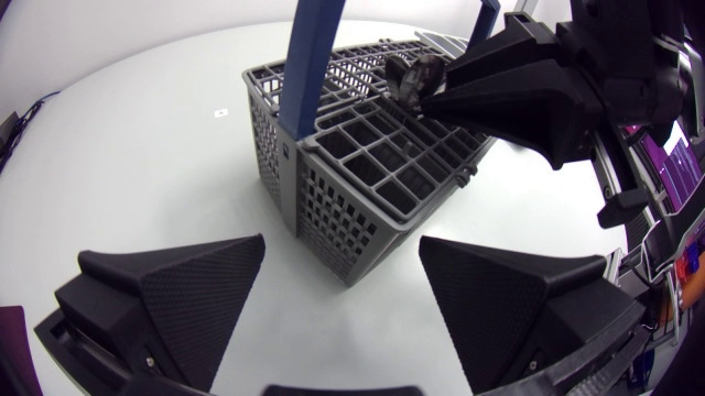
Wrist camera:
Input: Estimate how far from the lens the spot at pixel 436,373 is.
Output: 6.0 inches
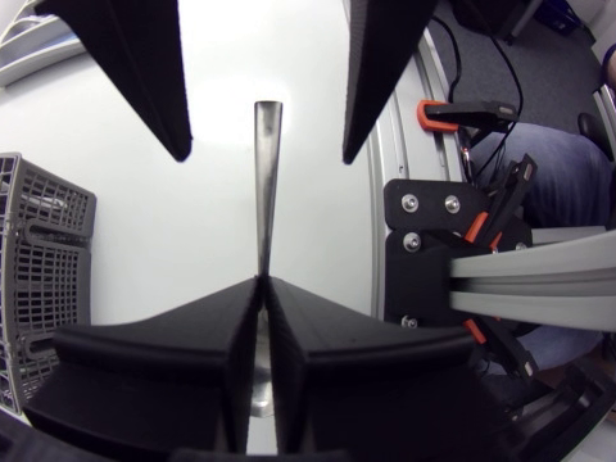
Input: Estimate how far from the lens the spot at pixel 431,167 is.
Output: 9.1 inches
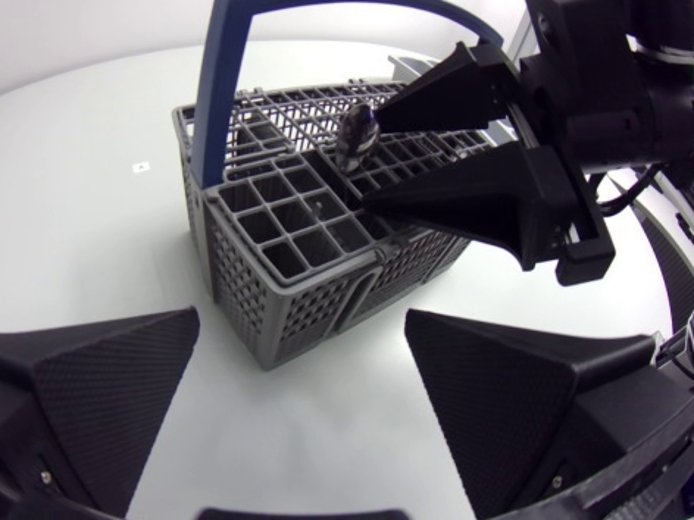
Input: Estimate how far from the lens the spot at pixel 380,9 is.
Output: 26.9 inches
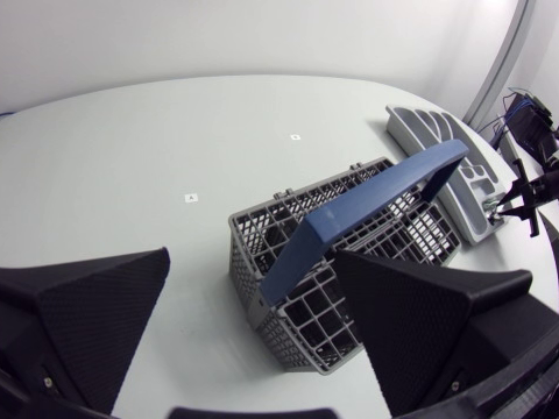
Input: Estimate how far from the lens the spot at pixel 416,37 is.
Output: 26.2 inches
